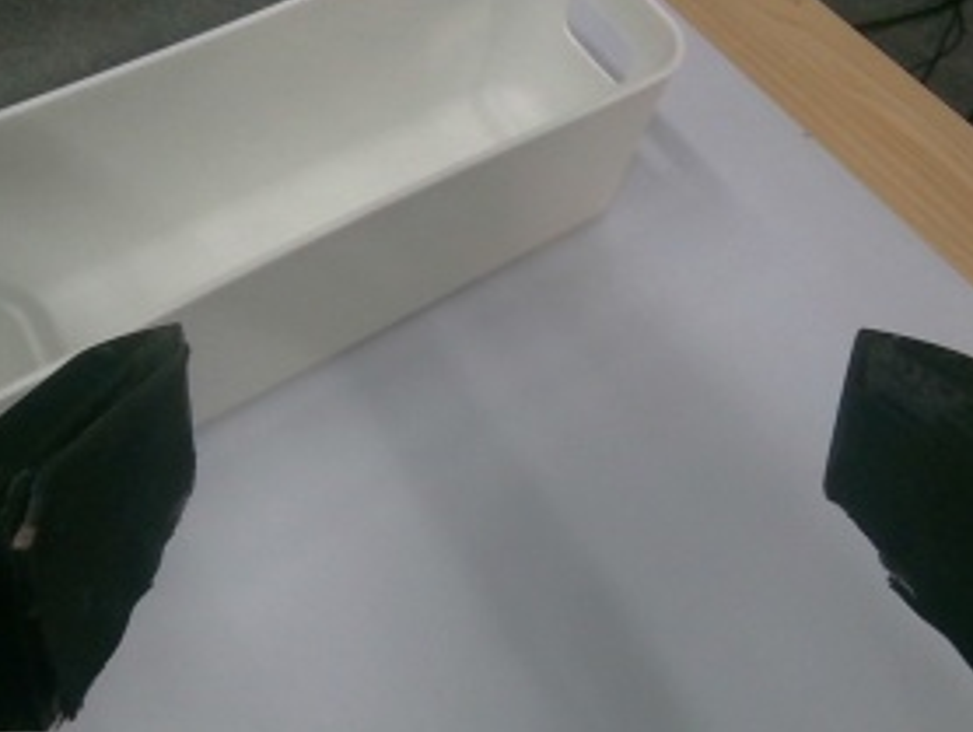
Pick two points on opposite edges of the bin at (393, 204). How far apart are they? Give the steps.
Actual size ≈ 12.1 cm
Edge pixels: (198, 38), (323, 357)
Size in pixels = √((323 − 198)² + (357 − 38)²) = 343 px
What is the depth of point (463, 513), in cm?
28.3
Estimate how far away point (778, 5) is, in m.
0.435
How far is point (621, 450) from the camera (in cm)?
29.4
